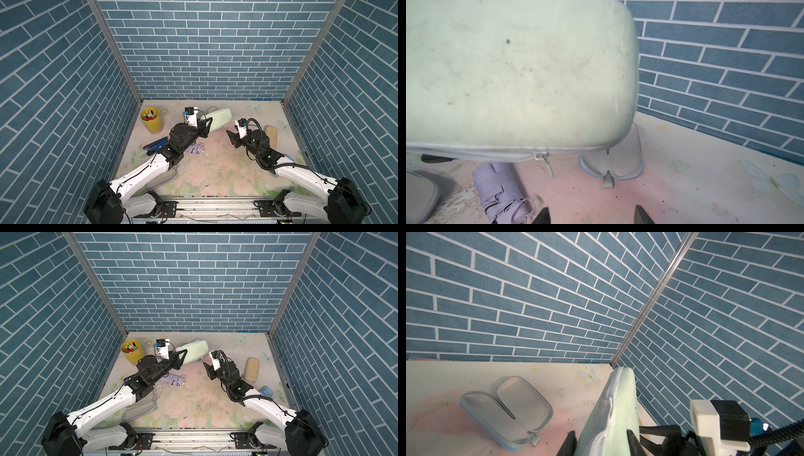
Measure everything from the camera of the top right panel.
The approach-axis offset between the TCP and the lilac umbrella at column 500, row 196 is 0.147 metres.
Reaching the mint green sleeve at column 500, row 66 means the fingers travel 0.045 metres left, 0.078 metres up and 0.018 metres forward.
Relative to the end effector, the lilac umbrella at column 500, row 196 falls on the left.
